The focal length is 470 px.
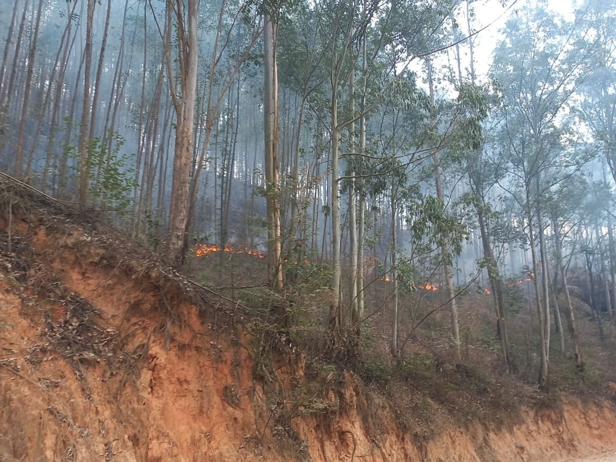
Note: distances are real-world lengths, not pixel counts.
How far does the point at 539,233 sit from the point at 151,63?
22.2m

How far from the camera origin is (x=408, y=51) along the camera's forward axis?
13247 millimetres

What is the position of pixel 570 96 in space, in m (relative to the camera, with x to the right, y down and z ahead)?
(11.17, -5.72, 19.35)

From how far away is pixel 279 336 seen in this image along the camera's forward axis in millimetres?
8754

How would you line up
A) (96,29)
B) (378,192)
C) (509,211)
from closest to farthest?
1. (378,192)
2. (509,211)
3. (96,29)

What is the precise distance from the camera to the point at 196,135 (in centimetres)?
1508

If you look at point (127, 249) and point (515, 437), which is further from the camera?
point (515, 437)

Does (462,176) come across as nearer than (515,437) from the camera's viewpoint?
No

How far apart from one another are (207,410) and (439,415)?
273 inches

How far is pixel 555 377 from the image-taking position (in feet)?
55.4

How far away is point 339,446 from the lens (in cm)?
911

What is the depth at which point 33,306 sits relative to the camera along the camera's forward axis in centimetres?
612

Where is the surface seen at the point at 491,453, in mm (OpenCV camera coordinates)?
(4872, 5927, 12154)

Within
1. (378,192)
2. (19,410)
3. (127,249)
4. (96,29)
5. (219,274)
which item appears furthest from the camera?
(96,29)

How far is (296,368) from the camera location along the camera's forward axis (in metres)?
8.98

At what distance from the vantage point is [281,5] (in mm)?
10003

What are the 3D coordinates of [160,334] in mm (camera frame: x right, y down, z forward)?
(-2247, 1583, 7228)

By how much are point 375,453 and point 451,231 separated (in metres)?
5.86

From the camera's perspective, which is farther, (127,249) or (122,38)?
(122,38)

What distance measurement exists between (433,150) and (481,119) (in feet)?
5.34

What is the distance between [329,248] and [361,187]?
33.5ft

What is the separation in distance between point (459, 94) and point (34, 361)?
10644 mm

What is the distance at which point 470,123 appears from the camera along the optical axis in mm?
11534
